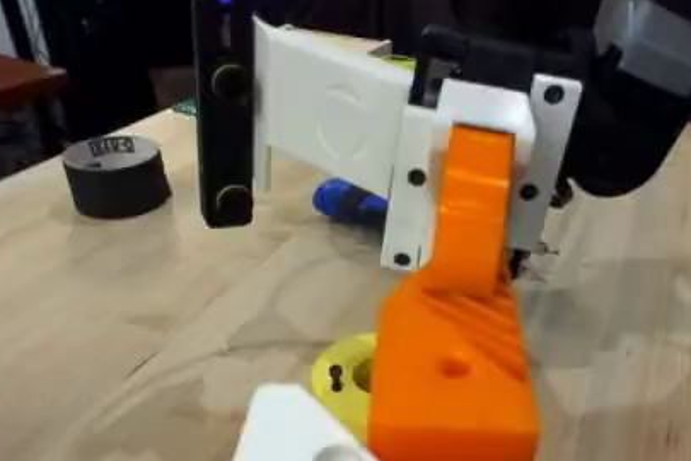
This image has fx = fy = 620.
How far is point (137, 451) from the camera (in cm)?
36.0
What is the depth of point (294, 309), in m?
0.479
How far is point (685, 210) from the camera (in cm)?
65.5
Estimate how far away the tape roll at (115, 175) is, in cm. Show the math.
True size ≈ 8.3 cm
Edges: (70, 188), (162, 164)
Apparent size = √((162 − 70)² + (188 − 164)²) = 95 px
Depth = focal length × true size / apparent size = 620 × 8.3 / 95 = 54.2 cm
